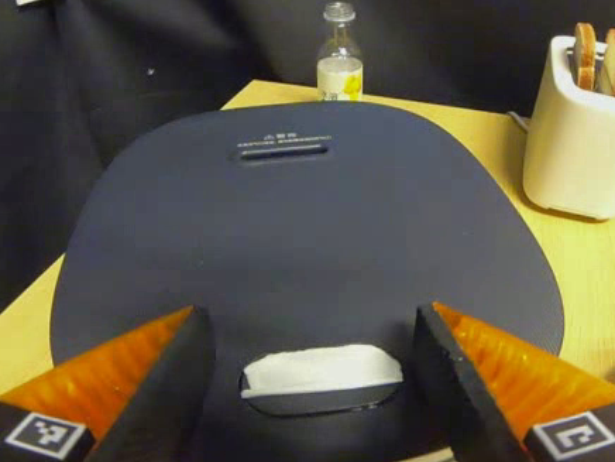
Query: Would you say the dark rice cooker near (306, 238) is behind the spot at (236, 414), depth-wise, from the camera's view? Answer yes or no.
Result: Yes.
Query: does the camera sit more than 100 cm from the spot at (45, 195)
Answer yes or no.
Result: No.
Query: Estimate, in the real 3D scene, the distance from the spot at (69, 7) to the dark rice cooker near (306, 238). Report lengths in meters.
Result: 0.792 m.
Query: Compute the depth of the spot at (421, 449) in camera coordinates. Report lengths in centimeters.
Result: 13.6 cm.
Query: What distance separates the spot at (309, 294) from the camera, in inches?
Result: 7.1 in.
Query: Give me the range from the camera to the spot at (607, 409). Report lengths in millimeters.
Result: 79 mm.
